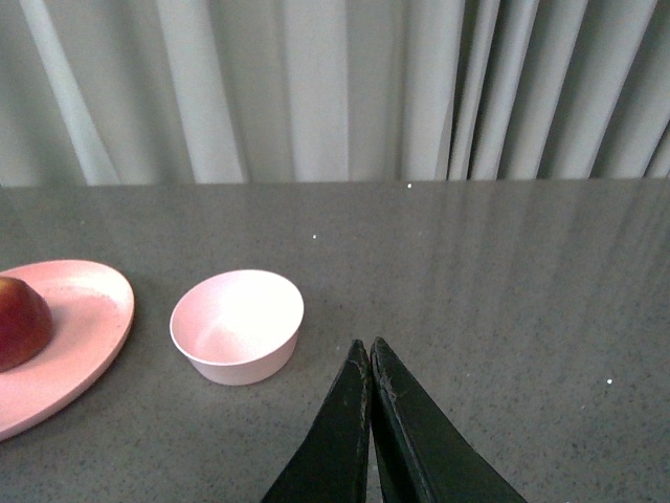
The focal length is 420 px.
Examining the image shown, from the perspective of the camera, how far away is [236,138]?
0.682 m

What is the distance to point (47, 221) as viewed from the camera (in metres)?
0.631

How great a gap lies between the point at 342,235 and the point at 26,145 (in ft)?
1.901

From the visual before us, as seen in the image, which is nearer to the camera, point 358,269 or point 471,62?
point 358,269

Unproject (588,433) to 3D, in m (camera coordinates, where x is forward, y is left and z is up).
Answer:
(0.328, -0.201, -0.140)

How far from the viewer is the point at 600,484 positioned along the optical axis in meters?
0.295

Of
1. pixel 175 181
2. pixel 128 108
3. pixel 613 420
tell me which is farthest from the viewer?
pixel 175 181

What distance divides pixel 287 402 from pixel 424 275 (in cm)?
23.1

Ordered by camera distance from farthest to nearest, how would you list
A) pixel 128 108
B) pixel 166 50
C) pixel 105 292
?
1. pixel 128 108
2. pixel 166 50
3. pixel 105 292

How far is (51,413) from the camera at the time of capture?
1.112ft

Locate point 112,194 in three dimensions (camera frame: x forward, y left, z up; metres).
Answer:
(0.709, 0.381, 0.106)

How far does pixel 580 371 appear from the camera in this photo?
0.378 meters

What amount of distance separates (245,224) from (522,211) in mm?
418

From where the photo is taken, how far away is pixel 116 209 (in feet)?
2.168

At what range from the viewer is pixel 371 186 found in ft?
2.373

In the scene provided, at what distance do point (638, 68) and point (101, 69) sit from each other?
0.792 meters

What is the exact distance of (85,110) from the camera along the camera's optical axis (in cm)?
64.1

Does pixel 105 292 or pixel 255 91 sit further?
pixel 255 91

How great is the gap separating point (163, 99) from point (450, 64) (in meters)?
0.448

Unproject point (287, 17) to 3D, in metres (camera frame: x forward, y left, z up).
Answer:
(0.576, 0.067, 0.333)

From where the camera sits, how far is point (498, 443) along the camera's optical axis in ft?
1.052

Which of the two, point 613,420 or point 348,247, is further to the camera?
point 348,247

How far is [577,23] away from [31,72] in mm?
795
